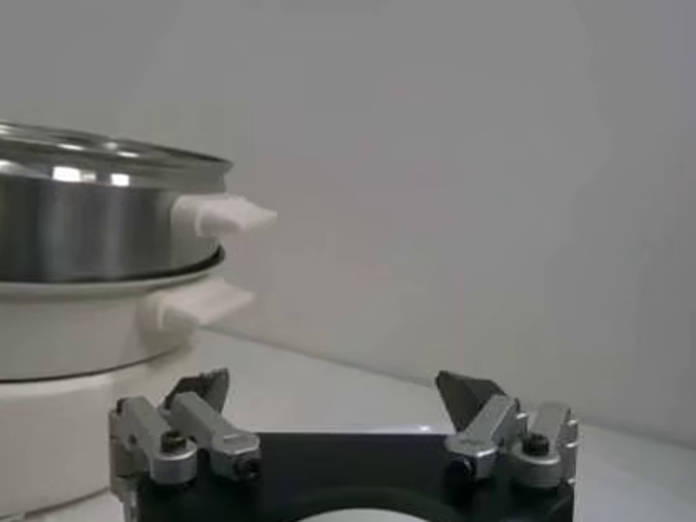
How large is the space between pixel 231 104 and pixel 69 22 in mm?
249

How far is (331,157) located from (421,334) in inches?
8.97

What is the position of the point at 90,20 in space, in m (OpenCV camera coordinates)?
(-0.325, -0.304, 0.673)

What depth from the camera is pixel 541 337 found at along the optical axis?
24.38 inches

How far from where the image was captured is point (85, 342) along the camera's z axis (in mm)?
311

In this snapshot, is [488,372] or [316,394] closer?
[316,394]

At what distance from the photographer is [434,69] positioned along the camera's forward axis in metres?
0.599

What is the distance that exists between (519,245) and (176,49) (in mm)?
463

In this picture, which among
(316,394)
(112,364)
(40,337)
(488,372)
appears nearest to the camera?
(40,337)

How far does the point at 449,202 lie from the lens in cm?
61.6

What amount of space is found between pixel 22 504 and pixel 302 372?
33.9 centimetres

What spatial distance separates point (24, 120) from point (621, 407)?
813mm

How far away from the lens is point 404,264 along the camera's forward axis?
2.086ft

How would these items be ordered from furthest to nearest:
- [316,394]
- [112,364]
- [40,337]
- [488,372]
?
[488,372] → [316,394] → [112,364] → [40,337]

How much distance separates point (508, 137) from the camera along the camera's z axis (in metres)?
0.594

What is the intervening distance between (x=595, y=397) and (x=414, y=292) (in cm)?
22.3

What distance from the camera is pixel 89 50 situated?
679mm

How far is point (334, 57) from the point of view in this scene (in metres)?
0.619

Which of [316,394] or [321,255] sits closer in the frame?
[316,394]

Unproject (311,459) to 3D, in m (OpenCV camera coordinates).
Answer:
(-0.011, 0.056, 0.156)

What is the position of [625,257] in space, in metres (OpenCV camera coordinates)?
(0.285, -0.004, 0.590)

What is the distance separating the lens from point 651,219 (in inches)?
22.80

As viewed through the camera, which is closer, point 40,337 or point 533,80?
point 40,337
